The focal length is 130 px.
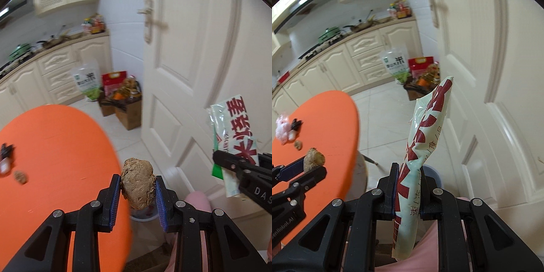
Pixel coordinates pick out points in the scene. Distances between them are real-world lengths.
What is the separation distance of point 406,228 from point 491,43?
30.7cm

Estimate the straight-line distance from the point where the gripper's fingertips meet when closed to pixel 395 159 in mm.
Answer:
910

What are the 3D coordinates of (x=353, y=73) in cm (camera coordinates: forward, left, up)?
(143.3, 71.1, 81.0)

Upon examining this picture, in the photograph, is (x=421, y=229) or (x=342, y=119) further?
(x=421, y=229)

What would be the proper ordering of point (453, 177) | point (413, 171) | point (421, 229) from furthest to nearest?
point (453, 177), point (421, 229), point (413, 171)

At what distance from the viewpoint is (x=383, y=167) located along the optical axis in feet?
3.29

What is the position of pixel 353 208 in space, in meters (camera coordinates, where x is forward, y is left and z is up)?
(0.065, 0.034, -0.045)

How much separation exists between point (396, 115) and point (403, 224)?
1246 mm

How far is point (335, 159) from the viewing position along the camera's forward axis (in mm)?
231

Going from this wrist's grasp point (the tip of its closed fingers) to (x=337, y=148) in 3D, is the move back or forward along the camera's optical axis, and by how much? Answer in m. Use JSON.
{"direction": "forward", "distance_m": 0.117}

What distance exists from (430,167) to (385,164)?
0.48m

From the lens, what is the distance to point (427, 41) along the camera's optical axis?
3.307ft

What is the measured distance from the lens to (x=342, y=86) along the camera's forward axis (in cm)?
154.9

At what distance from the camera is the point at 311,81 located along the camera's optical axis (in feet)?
4.35

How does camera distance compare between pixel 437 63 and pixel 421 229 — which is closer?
pixel 421 229

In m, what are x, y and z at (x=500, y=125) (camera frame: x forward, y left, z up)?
(0.237, -0.208, 0.023)

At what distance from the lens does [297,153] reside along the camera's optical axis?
272 millimetres

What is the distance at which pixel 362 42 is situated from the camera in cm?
112.1

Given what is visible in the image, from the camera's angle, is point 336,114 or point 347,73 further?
point 347,73

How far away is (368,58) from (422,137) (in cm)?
161.7

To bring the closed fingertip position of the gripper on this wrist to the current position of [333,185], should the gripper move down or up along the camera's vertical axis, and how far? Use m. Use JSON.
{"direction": "down", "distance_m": 0.058}

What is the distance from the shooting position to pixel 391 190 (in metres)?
0.08

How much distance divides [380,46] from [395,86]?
556 millimetres

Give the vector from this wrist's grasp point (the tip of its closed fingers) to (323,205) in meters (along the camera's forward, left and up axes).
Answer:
(0.050, 0.158, -0.097)

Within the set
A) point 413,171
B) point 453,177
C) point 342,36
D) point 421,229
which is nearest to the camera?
point 413,171

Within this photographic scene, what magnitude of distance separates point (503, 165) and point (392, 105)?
1.26 m

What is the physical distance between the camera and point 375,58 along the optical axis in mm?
1325
